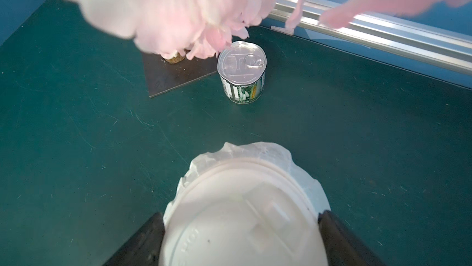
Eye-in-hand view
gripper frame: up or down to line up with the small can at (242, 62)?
up

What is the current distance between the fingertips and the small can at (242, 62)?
246 mm

